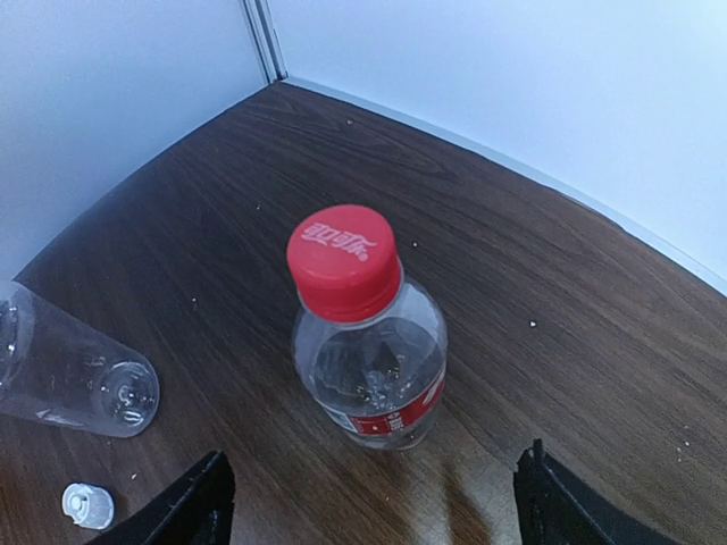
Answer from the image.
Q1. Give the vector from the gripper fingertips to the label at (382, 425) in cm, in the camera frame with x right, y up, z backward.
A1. (0.4, -0.7, -5.2)

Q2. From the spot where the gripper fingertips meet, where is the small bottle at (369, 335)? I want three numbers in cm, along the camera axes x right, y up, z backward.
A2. (-0.1, 3.4, -2.6)

